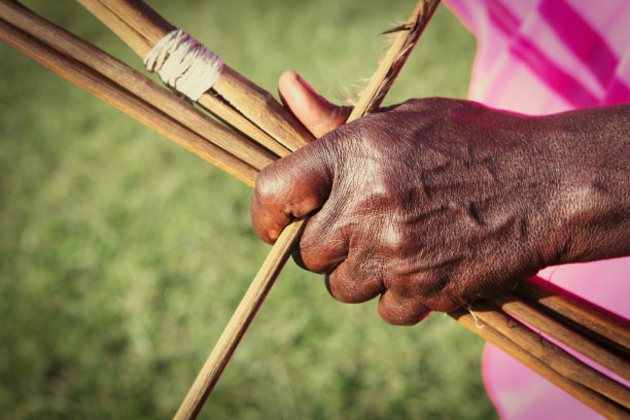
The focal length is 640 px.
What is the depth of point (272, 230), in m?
0.226
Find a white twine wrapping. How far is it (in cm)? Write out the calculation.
Location: (184, 64)
Edge pixels: (153, 46), (215, 80)
Span in pixels = √((215 - 153)² + (80 - 46)²) = 71 px
Physical span ≈ 2.5 cm
Distance = focal length · physical span / span in pixels = 640 · 2.5 / 71 = 22.5 cm
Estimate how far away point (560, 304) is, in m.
0.235
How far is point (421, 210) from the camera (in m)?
0.214
